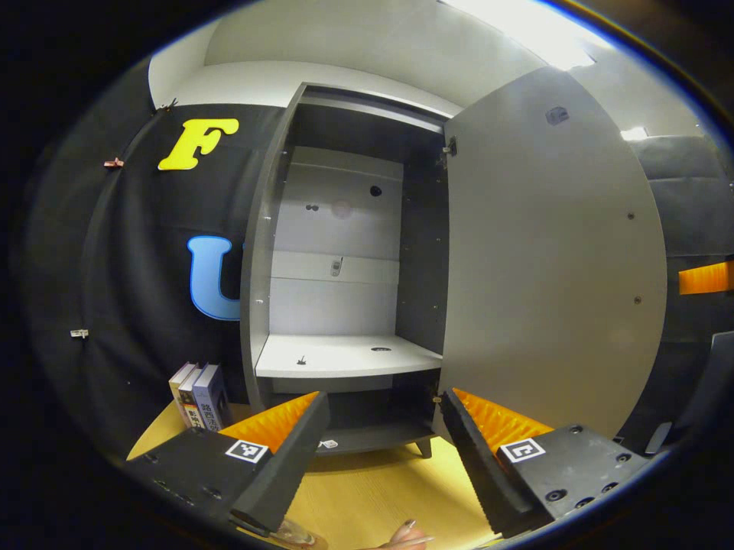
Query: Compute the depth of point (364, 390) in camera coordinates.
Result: 24.7 in, roughly.
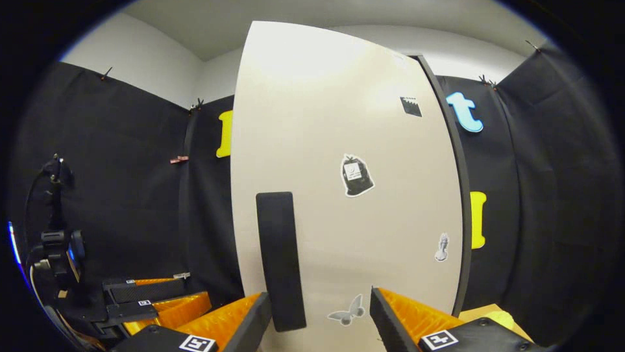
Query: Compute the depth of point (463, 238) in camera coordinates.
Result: 11.2 in, roughly.
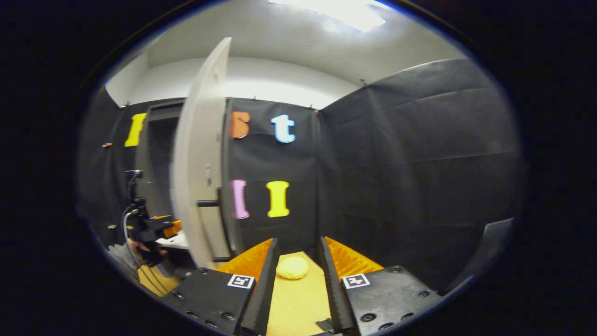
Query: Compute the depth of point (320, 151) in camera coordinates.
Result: 53.4 in, roughly.
